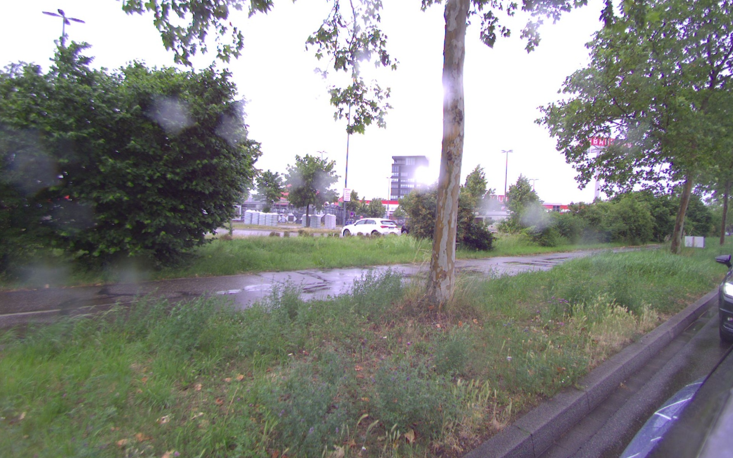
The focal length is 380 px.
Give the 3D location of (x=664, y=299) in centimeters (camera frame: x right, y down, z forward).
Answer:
(498, 113, 645)

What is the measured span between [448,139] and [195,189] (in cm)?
577

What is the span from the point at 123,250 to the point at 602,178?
17.0 m

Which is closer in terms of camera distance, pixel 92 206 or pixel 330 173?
pixel 92 206

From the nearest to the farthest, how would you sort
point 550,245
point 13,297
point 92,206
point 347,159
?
point 13,297 → point 92,206 → point 550,245 → point 347,159

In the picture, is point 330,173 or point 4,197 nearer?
point 4,197

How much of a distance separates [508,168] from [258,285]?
2222 inches

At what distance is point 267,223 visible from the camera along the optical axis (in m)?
40.3

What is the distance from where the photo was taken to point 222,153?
338 inches

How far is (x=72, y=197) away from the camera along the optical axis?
27.9ft

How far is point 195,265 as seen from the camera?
9.20 metres

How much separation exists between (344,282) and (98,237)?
528 centimetres

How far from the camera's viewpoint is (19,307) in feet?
18.1

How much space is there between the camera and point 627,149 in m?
14.8

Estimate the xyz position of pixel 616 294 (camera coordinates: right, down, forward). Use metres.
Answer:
(4.01, 1.02, 6.18)

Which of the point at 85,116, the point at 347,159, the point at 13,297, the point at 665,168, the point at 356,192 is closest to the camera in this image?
the point at 13,297

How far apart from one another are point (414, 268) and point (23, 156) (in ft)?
25.8

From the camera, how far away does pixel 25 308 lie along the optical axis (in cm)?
552

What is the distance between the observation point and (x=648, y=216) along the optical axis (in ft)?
103

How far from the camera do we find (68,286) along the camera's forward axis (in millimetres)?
7116

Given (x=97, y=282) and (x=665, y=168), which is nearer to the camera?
(x=97, y=282)

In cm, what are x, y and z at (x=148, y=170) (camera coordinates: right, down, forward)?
(-451, -116, 779)

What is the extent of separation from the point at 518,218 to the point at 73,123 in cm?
2277
